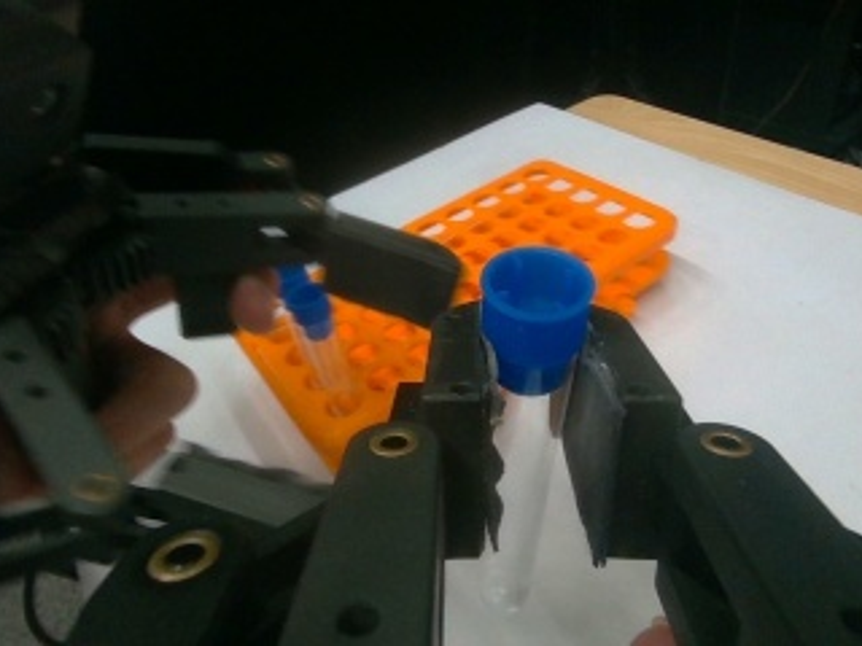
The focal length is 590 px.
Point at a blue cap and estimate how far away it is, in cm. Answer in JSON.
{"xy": [537, 283], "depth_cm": 7.6}
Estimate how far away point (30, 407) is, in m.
0.105
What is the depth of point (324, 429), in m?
0.257
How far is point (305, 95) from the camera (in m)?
1.027
